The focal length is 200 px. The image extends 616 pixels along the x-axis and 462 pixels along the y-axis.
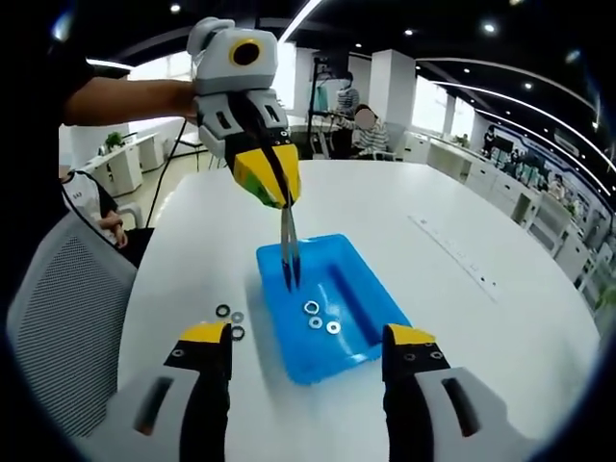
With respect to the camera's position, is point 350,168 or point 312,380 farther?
point 350,168

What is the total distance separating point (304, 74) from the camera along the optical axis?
10.598 ft

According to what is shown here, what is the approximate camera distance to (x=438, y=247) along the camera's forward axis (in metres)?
0.356

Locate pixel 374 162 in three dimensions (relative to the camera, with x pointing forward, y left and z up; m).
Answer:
(0.835, -0.292, 0.328)

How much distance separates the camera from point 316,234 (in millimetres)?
368

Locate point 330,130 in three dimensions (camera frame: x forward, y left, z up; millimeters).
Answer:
(2050, -237, 1174)

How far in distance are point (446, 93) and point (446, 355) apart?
633.0 centimetres

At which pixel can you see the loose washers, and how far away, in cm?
(236, 318), 22.0 cm

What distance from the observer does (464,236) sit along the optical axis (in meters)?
0.397

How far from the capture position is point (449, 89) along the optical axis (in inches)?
136.81

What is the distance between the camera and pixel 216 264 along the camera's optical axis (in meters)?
0.290

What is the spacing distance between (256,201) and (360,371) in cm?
40.1

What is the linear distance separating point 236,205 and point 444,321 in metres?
0.458

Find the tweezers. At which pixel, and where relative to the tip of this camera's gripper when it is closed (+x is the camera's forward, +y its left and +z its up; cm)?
(290, 252), offset (3.9, 2.0, 4.8)

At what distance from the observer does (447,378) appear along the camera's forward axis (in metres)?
0.047

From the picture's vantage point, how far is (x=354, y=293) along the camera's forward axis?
0.253m

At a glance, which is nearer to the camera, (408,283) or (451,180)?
(408,283)

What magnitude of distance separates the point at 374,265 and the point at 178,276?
308 mm

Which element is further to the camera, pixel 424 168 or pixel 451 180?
pixel 424 168

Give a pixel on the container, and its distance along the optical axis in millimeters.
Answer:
(290, 364), 138 millimeters
